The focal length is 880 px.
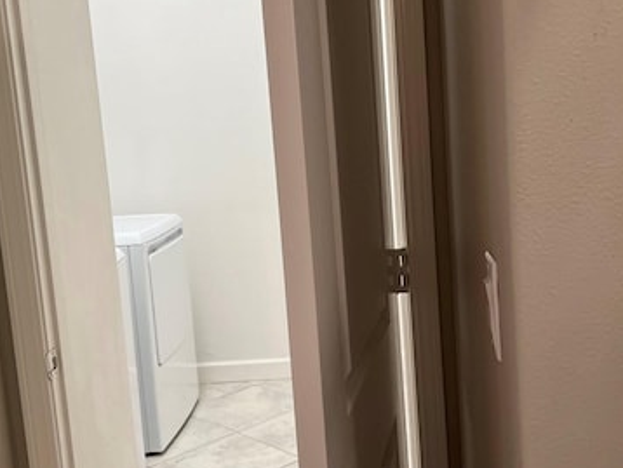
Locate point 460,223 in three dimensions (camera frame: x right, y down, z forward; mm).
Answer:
(247, -17, 1446)

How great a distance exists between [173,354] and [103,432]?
151cm

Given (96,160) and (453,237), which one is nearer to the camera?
(453,237)

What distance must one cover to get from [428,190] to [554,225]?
592 millimetres

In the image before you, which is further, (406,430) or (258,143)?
(258,143)

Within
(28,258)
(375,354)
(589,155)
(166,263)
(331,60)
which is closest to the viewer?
(589,155)

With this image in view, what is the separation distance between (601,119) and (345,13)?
48 cm

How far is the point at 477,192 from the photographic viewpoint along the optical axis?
1212 mm

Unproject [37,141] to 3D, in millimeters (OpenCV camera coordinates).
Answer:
(-616, -208, 2003)

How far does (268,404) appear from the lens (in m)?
4.29

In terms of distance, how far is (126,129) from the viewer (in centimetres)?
449

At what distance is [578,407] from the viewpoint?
970 mm

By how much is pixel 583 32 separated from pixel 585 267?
0.82 feet

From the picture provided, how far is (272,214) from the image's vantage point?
4488mm

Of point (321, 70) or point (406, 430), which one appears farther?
point (406, 430)

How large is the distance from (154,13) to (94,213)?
7.19ft

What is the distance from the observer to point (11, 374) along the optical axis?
203 centimetres

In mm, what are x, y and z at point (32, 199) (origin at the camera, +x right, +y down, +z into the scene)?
(-617, -77, 1971)

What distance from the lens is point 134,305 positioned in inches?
142

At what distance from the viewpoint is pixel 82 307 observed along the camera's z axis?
229cm

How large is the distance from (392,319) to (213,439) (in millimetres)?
2554

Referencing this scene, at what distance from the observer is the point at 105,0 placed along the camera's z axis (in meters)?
4.38

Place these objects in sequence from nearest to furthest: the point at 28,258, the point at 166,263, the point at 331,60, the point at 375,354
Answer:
1. the point at 331,60
2. the point at 375,354
3. the point at 28,258
4. the point at 166,263
